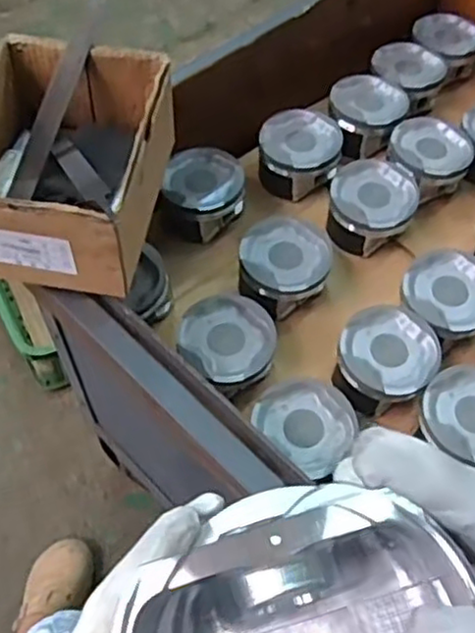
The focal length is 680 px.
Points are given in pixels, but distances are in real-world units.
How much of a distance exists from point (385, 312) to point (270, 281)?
115 millimetres

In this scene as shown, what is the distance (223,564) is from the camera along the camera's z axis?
0.587 ft

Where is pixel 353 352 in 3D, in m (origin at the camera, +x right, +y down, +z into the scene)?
(0.108, 0.034, 0.633)

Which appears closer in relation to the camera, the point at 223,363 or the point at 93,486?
the point at 223,363

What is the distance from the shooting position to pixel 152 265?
667mm

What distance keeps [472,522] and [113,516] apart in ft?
3.333

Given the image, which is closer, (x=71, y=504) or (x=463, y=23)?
(x=463, y=23)

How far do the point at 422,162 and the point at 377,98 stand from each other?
10.5cm

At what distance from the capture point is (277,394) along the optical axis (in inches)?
24.02

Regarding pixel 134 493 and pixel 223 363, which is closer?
pixel 223 363

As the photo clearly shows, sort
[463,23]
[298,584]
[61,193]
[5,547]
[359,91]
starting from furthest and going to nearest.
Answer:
[5,547] > [463,23] > [359,91] > [61,193] > [298,584]

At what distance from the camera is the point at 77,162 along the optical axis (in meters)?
0.550

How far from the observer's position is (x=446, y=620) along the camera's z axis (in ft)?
0.493

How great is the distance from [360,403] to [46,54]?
0.420 m

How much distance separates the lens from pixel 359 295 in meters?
0.737

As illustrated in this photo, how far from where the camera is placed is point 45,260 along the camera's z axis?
0.520m

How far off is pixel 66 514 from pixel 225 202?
661 millimetres

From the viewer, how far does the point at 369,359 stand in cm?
62.9

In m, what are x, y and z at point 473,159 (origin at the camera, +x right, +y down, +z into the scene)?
(0.271, -0.180, 0.797)

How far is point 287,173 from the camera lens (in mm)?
769

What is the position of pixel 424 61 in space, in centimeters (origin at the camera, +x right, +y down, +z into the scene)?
(23.4, -32.0, 87.3)

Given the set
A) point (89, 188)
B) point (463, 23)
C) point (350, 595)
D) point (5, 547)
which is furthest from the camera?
point (5, 547)

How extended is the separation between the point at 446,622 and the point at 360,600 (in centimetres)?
5.8
